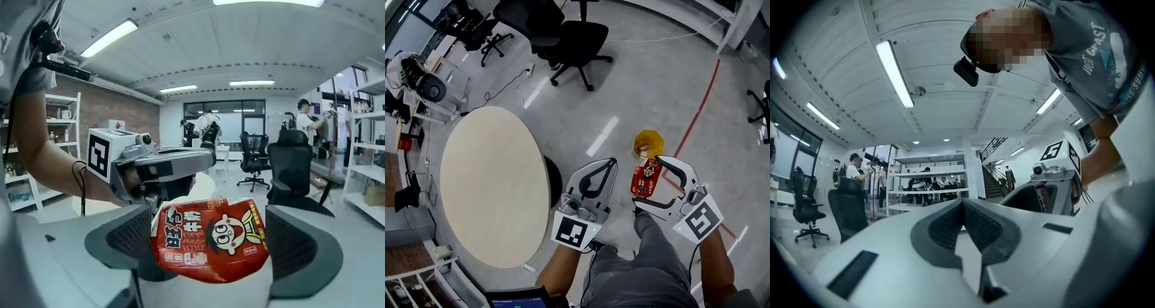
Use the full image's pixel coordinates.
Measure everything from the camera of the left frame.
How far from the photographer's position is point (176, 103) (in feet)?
17.413

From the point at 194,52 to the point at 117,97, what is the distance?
286.9 centimetres

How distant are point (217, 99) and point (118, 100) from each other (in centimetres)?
375.1

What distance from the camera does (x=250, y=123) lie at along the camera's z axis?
476.3 centimetres

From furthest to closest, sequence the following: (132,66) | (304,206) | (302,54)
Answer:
(132,66), (302,54), (304,206)

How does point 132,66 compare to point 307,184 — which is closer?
point 307,184

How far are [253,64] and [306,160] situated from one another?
10.205 feet

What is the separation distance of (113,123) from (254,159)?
366.1cm

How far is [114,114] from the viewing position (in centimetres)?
369.3

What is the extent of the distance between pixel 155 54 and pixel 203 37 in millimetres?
1303

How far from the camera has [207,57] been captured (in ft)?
8.736

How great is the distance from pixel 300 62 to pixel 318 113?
3058 mm

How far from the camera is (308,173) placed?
103.1 cm

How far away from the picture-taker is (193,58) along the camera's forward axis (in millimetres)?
2727

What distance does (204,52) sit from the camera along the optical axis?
2.479 m

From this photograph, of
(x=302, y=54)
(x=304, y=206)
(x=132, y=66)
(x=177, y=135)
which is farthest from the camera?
(x=177, y=135)

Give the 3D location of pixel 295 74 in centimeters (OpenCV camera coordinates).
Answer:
(312.6, -241.5, 265.1)

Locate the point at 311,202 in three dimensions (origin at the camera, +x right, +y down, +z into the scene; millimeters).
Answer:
(1200, 532, 936)

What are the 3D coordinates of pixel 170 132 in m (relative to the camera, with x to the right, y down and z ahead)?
(-0.984, -0.926, 5.592)

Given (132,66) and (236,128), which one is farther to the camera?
(236,128)

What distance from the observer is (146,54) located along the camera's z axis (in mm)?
2529

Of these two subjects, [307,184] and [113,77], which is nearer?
[307,184]

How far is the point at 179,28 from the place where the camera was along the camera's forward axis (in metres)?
1.697
